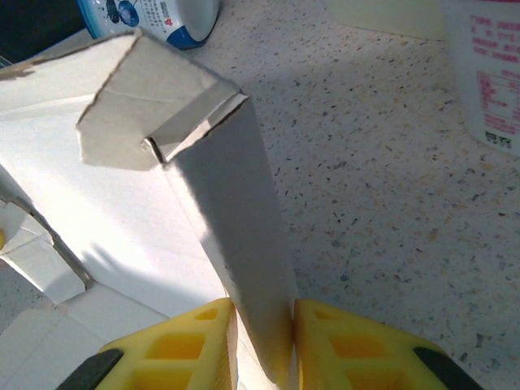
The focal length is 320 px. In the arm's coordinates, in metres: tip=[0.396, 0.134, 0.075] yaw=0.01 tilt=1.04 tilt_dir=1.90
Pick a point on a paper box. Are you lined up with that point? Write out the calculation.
Paper box: pixel (143, 223)
Where the gripper would land if lowered vertically: (265, 316)
Error right in the image ≈ -0.063 m
Error up in the image ≈ 0.045 m
Image right, in the arm's axes = (cos(yaw), sin(yaw)) = (cos(0.01), sin(0.01)) = (1.000, 0.010)
Image up, in the arm's axes = (-sin(yaw), cos(yaw)) = (-0.010, 1.000)
Move = error right × image right + error up × image up = -0.063 × (1.000, 0.010) + 0.045 × (-0.010, 1.000) = (-0.063, 0.044) m
Goal = tip + move = (0.396, 0.134) + (-0.063, 0.044) = (0.333, 0.178) m
Length of the move = √((-0.063)² + 0.044²) = 0.077 m
Lined up (within 0.02 m)? 0.077 ≥ 0.02, so no
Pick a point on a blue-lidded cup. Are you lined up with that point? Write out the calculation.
Blue-lidded cup: pixel (183, 23)
Where the gripper would land if lowered vertically: (265, 316)
Error right in the image ≈ -0.089 m
Error up in the image ≈ 0.242 m
Image right, in the arm's axes = (cos(yaw), sin(yaw)) = (cos(0.01), sin(0.01)) = (1.000, 0.010)
Image up, in the arm's axes = (-sin(yaw), cos(yaw)) = (-0.010, 1.000)
Move = error right × image right + error up × image up = -0.089 × (1.000, 0.010) + 0.242 × (-0.010, 1.000) = (-0.091, 0.241) m
Goal = tip + move = (0.396, 0.134) + (-0.091, 0.241) = (0.305, 0.375) m
Length of the move = √((-0.091)² + 0.241²) = 0.258 m
Lined up (within 0.02 m)? 0.258 ≥ 0.02, so no
